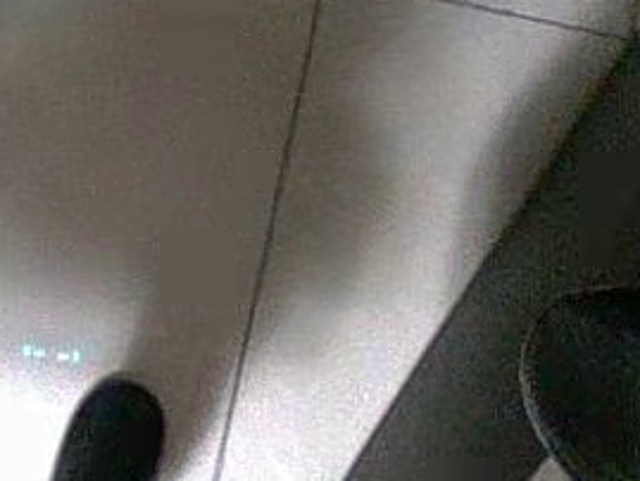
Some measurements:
1. Estimate the true distance between the point at x=105, y=451 and the point at x=408, y=44. A rough figure will do.
339 mm
2. If I'm looking through this camera, how far away is the point at x=179, y=475? A rough figure will do.
650 mm
3. Need depth of the point at x=460, y=189 from the camera. A rough figure will do.
677 mm
